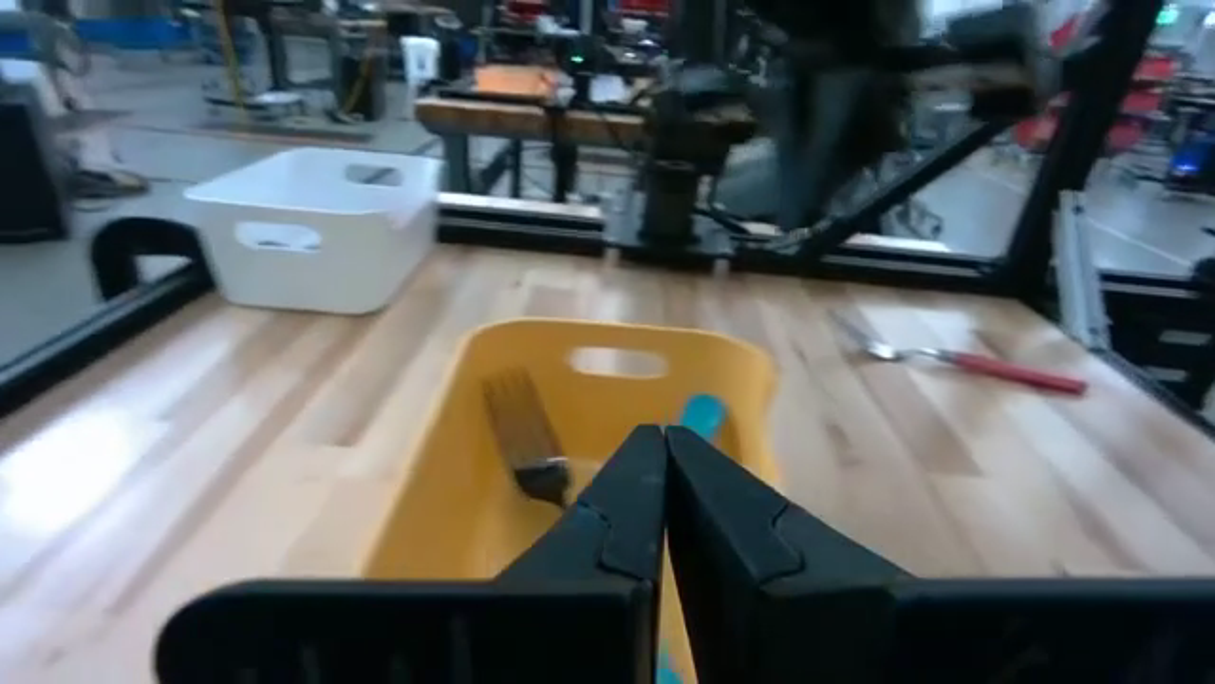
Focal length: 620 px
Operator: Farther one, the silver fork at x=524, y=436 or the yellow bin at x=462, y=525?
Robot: silver fork
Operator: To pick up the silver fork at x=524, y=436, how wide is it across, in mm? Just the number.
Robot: 27
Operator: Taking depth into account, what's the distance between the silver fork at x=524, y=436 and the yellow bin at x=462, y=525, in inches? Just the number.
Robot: 2.2
